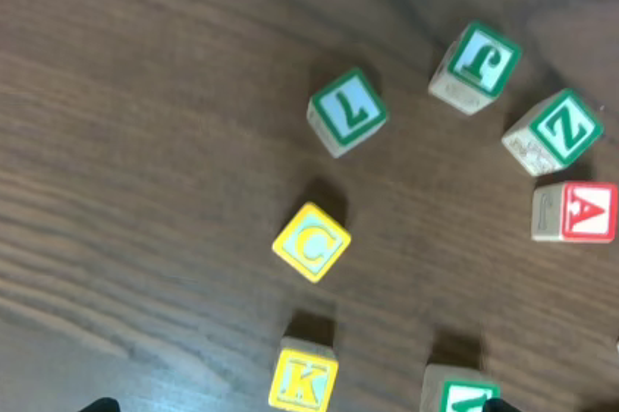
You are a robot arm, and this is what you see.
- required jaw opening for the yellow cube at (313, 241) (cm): 3.0
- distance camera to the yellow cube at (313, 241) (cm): 24.0
